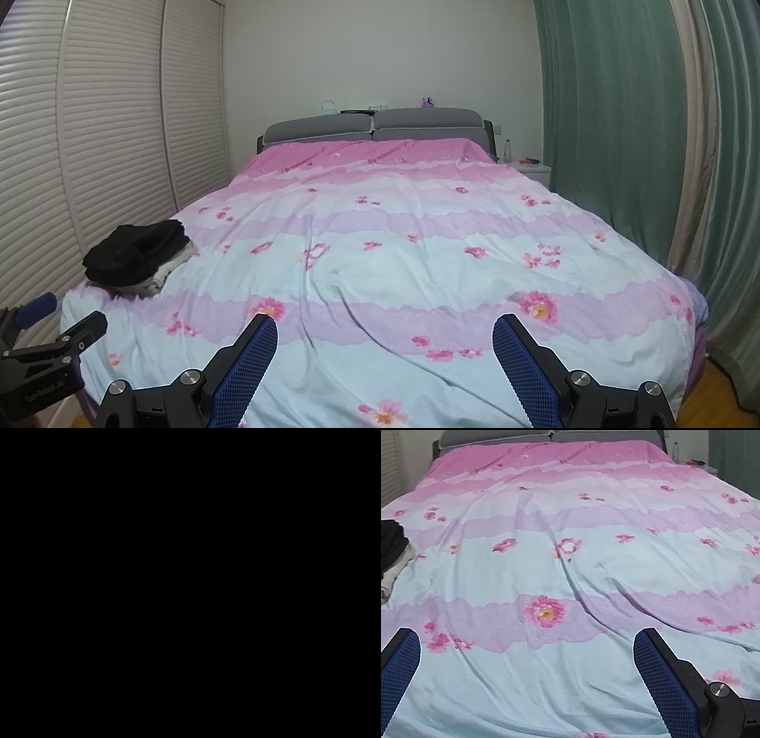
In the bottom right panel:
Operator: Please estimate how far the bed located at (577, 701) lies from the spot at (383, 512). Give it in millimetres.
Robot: The Euclidean distance from the bed located at (577, 701) to the spot at (383, 512) measures 1083 millimetres.
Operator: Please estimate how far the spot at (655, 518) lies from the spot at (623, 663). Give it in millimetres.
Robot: The Euclidean distance from the spot at (655, 518) to the spot at (623, 663) measures 550 millimetres.
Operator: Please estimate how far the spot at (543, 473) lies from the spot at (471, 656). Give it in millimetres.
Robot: The Euclidean distance from the spot at (543, 473) to the spot at (471, 656) measures 1069 millimetres.
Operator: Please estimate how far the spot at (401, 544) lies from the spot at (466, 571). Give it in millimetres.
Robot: The Euclidean distance from the spot at (401, 544) to the spot at (466, 571) measures 200 millimetres.
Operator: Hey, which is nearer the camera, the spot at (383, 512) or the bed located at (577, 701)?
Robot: Looking at the spot at (383, 512) and the bed located at (577, 701), the camera sits closer to the bed located at (577, 701).
